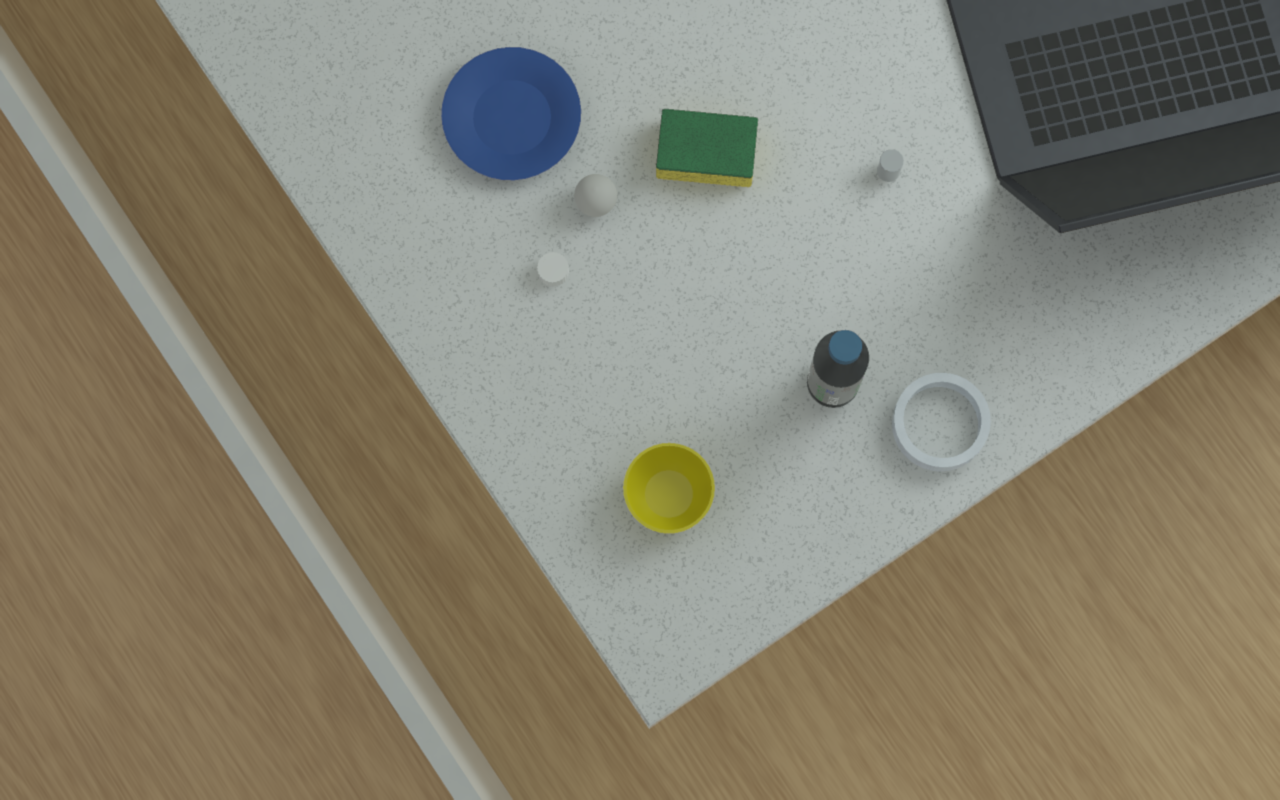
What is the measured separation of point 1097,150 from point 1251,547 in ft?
3.125

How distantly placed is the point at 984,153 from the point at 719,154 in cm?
27.1

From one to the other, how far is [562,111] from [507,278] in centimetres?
18.0

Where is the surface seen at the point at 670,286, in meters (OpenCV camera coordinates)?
(0.030, -0.113, 2.370)

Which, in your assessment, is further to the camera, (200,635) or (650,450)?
(200,635)

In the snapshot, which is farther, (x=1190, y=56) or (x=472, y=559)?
(x=472, y=559)

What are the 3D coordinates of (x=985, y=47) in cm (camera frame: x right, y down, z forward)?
(35.0, -35.7, 240.8)

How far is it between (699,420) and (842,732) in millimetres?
890

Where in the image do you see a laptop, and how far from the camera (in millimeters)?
(1124, 101), 2394 millimeters

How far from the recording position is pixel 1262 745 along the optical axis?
309.6cm

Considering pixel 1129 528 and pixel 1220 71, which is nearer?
pixel 1220 71

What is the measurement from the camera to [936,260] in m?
2.374

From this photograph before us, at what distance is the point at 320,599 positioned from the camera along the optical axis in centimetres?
314.2

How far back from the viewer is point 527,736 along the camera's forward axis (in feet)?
10.181

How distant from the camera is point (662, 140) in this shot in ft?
7.750

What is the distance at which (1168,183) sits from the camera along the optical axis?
7.313 ft

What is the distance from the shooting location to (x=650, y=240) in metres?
2.380

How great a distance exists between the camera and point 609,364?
2354mm
